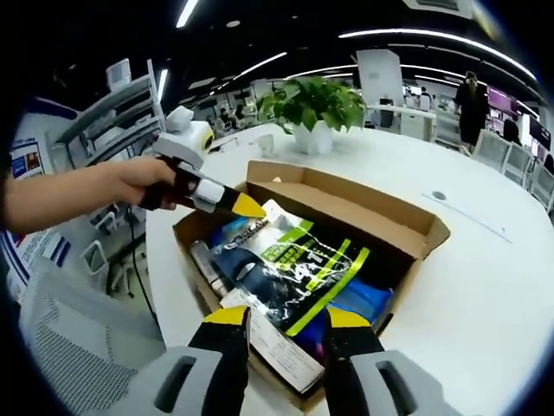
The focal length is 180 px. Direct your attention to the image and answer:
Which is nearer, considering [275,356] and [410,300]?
[275,356]

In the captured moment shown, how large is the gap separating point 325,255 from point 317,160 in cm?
46.6

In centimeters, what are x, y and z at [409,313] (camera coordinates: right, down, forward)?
(15.3, 11.1, 16.7)

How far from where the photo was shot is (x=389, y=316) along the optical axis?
0.105 metres

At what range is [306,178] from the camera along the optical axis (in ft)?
1.325

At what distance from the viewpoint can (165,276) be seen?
0.942ft

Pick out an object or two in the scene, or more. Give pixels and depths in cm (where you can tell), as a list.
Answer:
- open brown cardboard shoe box (407,228)
- glossy black-and-green soft pouch (290,269): 17.7 cm
- white table (493,286)

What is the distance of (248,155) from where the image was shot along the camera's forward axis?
0.771 metres

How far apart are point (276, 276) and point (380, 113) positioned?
4787mm

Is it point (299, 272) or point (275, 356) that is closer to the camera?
point (275, 356)

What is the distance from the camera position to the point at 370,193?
303mm

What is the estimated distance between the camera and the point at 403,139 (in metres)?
0.698

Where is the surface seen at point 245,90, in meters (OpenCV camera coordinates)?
(-1.354, -4.479, 4.922)

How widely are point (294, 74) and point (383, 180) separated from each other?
649.9 cm

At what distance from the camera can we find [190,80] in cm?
365.2

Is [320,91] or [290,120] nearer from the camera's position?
[320,91]

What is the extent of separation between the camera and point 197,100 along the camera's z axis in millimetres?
4602

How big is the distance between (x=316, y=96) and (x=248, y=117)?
16.616 feet
